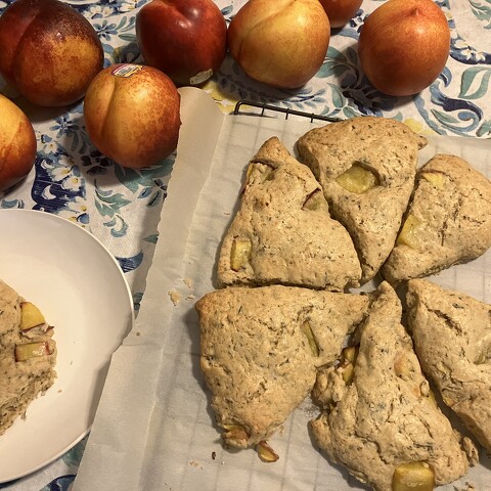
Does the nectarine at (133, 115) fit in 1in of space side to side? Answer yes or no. no
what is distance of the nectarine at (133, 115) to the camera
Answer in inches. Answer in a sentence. It's 21.2in away.
